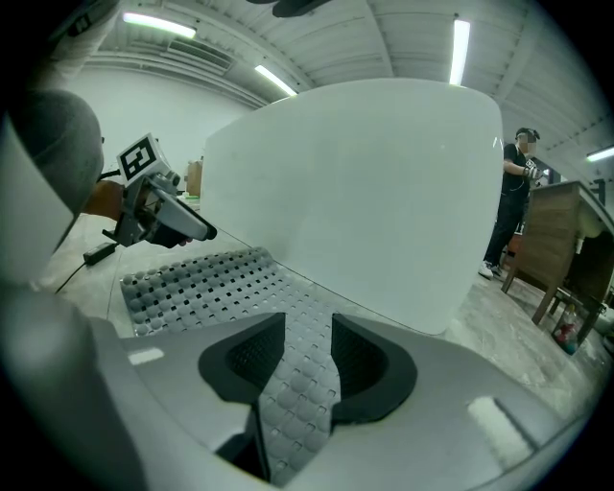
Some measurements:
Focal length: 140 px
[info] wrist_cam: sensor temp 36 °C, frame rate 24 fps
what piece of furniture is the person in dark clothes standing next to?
a wooden desk or table
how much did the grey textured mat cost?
can't tell from the photo
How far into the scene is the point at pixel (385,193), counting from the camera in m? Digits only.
0.281
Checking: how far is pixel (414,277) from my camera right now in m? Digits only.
0.273
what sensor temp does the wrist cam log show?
the log shows a sensor temp of 36 °c.
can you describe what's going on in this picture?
it's a fisheye view from a gripper with black fingers, looking at a grey textured mat and a big smooth white object. on the left there's another device with a black and white marker on it, and on the right someone in dark clothes stands by some wooden furniture. the room has a pale floor and bright strip lights on the ceiling.
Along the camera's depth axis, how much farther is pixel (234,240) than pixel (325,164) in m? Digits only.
0.267
